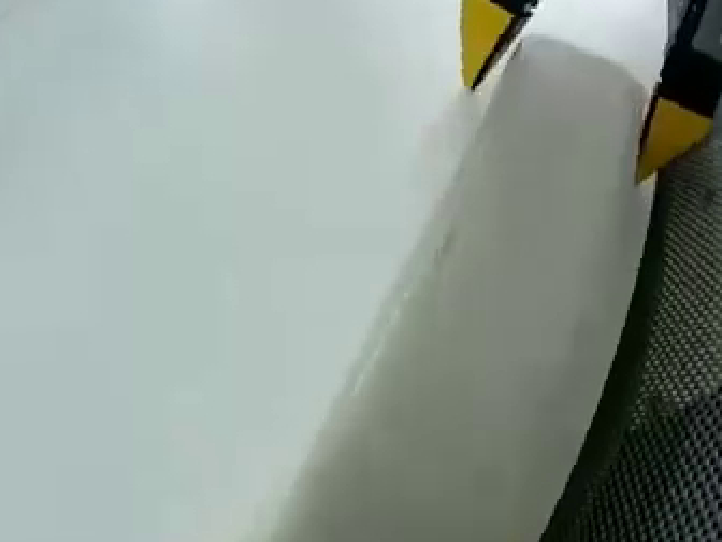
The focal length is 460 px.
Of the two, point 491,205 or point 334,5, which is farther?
point 334,5

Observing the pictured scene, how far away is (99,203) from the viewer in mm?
169

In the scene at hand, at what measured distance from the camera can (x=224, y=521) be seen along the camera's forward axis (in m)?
0.115

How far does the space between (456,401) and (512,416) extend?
1.4 cm

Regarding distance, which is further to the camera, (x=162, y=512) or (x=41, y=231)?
(x=41, y=231)

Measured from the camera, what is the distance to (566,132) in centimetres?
13.6

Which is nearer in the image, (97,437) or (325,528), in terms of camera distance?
(325,528)

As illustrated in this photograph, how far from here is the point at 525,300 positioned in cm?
10.7

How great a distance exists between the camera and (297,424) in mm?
128

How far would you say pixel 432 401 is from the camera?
0.096m

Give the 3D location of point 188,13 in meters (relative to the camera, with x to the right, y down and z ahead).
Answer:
(-0.107, -0.166, 0.238)

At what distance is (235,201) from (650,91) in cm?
22.1

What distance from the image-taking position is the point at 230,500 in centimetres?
11.8

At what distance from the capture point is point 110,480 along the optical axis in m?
0.120

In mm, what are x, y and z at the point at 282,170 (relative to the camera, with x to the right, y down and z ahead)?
(-30, -39, 170)

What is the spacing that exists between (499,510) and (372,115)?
15.5cm

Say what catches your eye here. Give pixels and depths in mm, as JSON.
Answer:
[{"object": "white table", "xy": [104, 276], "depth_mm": 153}]

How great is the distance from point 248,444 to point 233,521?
2.4 cm
